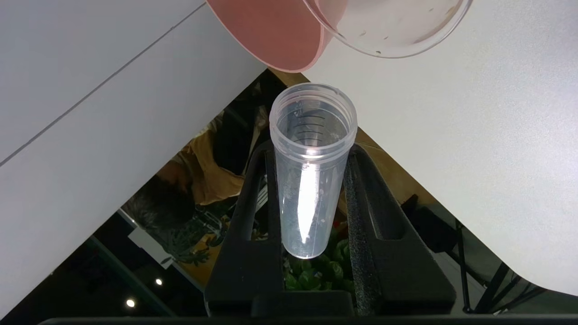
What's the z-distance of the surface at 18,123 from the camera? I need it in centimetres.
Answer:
Around 31.5 centimeters.
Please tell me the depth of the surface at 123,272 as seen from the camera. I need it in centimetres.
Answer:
Estimated at 318.4 centimeters.
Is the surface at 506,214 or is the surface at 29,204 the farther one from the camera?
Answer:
That would be the surface at 29,204.
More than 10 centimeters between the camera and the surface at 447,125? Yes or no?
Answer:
Yes.
